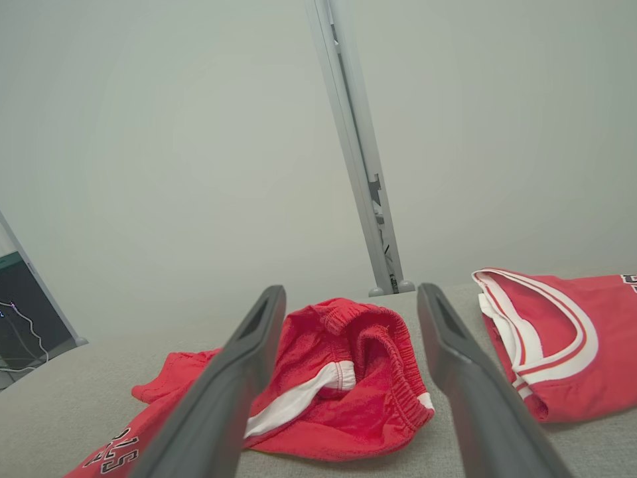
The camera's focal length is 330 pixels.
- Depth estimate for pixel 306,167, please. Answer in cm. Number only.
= 72.6
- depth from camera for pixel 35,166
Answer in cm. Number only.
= 88.9
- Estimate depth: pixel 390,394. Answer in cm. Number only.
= 22.0
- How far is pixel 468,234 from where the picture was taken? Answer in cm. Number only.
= 68.8
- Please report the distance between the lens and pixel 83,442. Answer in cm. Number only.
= 33.0
